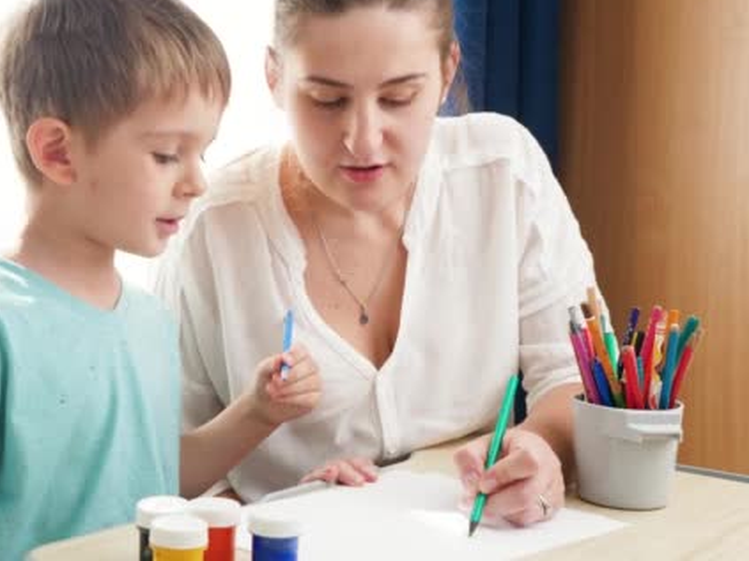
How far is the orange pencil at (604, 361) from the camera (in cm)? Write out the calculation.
Edges: (590, 317), (618, 406)
Actual size across the line of sight: about 8.3 cm
Size in the image = sqrt((618 - 590)^2 + (406 - 317)^2) = 93 px
Focal length: about 1190 px
Distance = focal length * actual size / size in the image = 1190 * 8.3 / 93 = 106.2 cm
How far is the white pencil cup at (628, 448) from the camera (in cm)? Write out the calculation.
Edges: (627, 408), (627, 510)
Actual size across the line of sight: about 8.8 cm
Size in the image = 510 - 408 = 102 px
Distance = focal length * actual size / size in the image = 1190 * 8.8 / 102 = 102.7 cm
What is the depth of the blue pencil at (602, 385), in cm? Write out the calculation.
Edges: (594, 359), (609, 406)
Actual size across the line of sight: about 4.4 cm
Size in the image = sqrt((609 - 594)^2 + (406 - 359)^2) = 49 px
Distance = focal length * actual size / size in the image = 1190 * 4.4 / 49 = 106.9 cm
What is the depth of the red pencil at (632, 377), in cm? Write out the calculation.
Edges: (626, 345), (636, 409)
Actual size across the line of sight: about 5.6 cm
Size in the image = sqrt((636 - 626)^2 + (409 - 345)^2) = 65 px
Distance = focal length * actual size / size in the image = 1190 * 5.6 / 65 = 102.5 cm
